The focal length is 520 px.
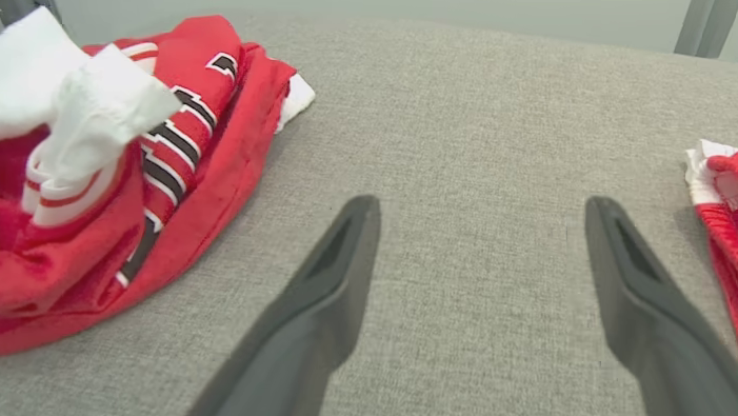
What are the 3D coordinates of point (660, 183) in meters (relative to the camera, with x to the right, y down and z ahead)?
(0.144, -0.012, 0.234)

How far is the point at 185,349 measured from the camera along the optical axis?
19.3cm

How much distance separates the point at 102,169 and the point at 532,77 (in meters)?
0.249

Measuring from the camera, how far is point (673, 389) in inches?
2.49

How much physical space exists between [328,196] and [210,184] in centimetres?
5.1

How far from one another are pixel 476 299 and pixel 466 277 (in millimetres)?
11

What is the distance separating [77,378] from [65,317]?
0.021 meters

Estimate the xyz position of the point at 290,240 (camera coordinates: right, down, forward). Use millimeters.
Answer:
(-31, 13, 225)

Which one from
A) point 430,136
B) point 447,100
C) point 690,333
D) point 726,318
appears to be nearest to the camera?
point 690,333

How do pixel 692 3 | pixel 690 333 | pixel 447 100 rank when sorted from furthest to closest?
pixel 692 3 > pixel 447 100 > pixel 690 333

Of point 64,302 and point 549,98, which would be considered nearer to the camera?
point 64,302

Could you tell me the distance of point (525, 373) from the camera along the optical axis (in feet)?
0.566

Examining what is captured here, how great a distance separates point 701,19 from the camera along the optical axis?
1.964 feet

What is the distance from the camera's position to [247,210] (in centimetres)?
24.0

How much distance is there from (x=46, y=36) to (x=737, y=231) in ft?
0.919

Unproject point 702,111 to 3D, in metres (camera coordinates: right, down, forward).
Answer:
(0.207, -0.061, 0.286)

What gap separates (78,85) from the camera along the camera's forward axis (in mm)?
167

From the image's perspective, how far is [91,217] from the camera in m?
0.196

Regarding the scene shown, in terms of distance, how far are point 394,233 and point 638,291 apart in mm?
154

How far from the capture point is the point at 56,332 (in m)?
0.197

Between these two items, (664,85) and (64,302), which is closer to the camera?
(64,302)

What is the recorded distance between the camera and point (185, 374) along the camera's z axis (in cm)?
18.7
